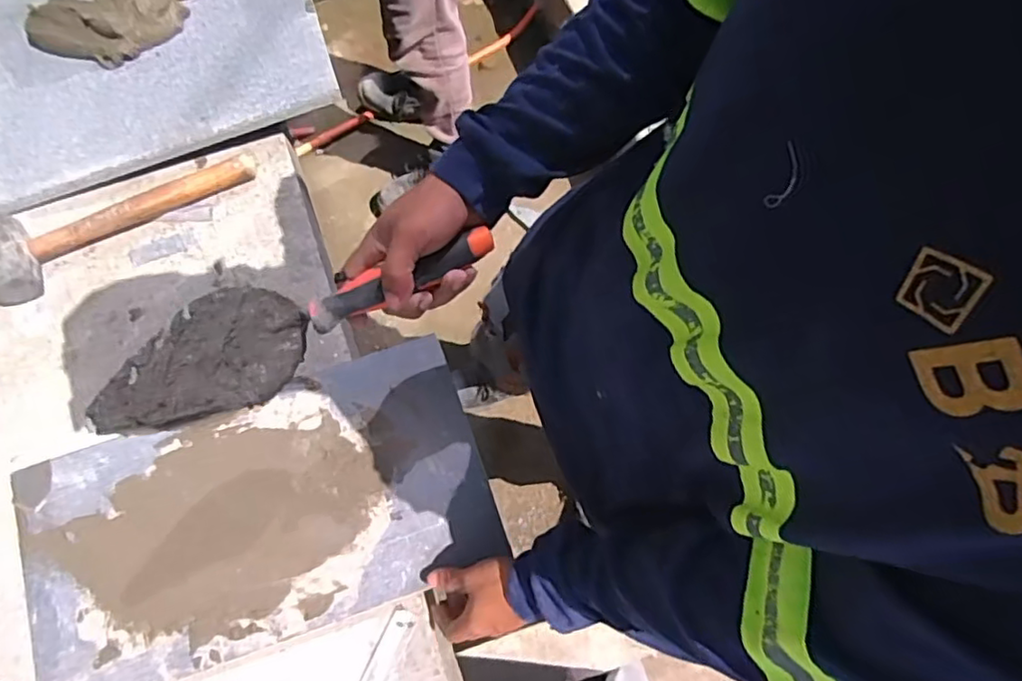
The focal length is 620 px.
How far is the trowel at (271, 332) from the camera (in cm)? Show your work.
Edge pixels: (88, 421), (491, 236)
True size ≈ 33.5 cm
Apparent size = √((491 − 88)² + (421 − 236)²) = 443 px
Depth = focal length × true size ÷ apparent size = 620 × 33.5 ÷ 443 = 46.9 cm
